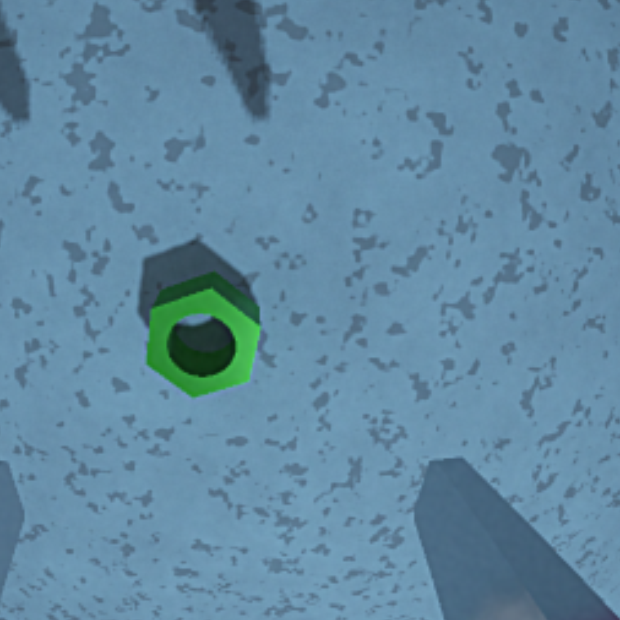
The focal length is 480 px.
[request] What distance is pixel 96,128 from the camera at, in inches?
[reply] about 5.9 inches
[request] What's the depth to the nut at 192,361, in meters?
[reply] about 0.178 meters
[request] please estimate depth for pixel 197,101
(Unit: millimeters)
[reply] about 153 millimeters
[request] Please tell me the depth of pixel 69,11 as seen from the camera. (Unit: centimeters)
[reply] about 13.3 centimeters
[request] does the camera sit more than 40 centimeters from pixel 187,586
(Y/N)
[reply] N
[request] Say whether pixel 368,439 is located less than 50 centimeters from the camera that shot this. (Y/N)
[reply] Y
